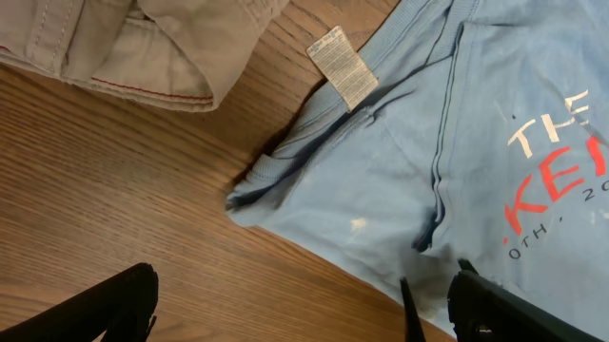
Which side of the image, left or right, is nearer to the fabric @ (153, 51)?
(a) left
(b) right
-> a
If the gripper moved sideways into the lettering @ (548, 176), which side of the gripper, right or left, would lead into the contact, as the camera sees it?
(a) left
(b) right
-> b
